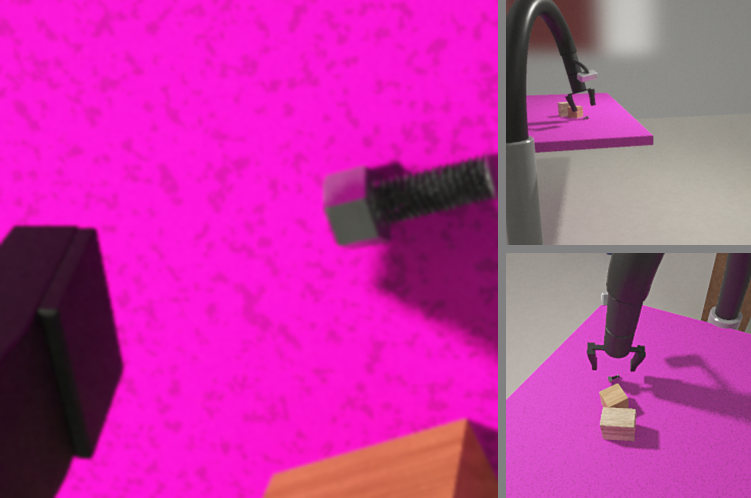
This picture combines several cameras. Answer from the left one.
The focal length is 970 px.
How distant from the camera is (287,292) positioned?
0.604 ft

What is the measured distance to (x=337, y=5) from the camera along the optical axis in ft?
0.521

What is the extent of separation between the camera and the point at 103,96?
7.04 inches

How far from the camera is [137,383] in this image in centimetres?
20.4

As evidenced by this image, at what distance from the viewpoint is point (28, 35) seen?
178 mm

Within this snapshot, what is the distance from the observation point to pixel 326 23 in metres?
0.161

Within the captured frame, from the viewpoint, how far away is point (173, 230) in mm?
186

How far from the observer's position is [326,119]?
16.8 centimetres

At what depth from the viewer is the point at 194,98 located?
174mm
